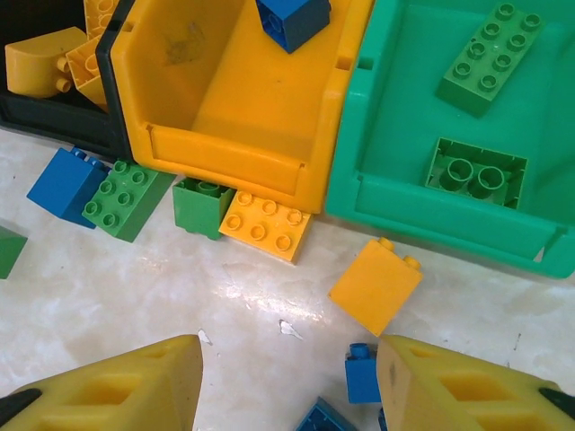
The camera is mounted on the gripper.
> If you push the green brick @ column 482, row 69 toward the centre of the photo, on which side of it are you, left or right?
right
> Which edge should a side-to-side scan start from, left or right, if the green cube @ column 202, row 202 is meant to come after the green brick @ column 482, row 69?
right
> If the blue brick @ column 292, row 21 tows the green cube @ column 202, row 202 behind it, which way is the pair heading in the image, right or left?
right
